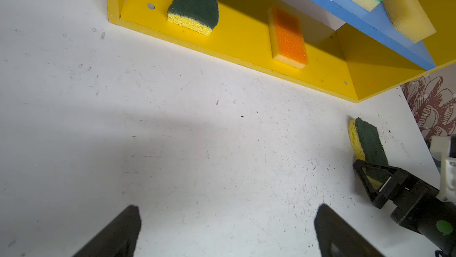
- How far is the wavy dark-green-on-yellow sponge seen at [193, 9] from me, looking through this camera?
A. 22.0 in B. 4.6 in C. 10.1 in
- C. 10.1 in
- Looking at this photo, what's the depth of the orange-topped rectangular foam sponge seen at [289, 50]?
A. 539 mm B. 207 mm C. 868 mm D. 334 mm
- D. 334 mm
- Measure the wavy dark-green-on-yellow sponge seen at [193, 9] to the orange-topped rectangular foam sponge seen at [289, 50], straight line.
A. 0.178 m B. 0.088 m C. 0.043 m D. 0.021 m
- A. 0.178 m
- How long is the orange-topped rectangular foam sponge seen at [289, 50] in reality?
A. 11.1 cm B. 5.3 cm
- A. 11.1 cm
